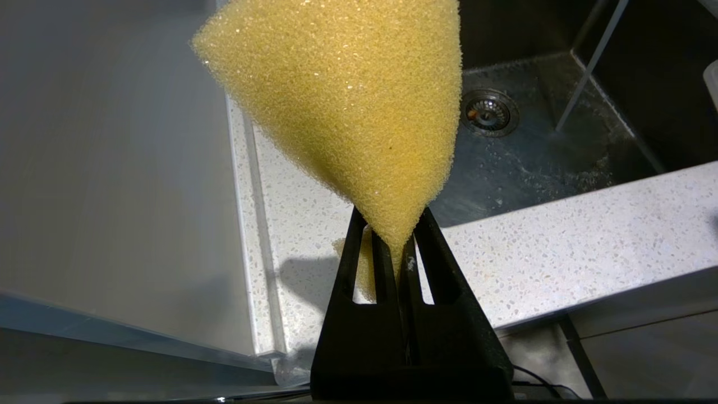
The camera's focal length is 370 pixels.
Looking through the camera, the tabletop at pixel (561,247) is about 0.343 metres away.
Along the camera's viewing axis, pixel (641,32) is 0.617 metres out.
As far as I can tell, pixel (592,281) is 0.328 metres from the camera.
The camera sees pixel (672,338) at a depth of 0.736 metres.
In this photo, of pixel (263,304) and pixel (492,83), the one closer to the camera is pixel (263,304).
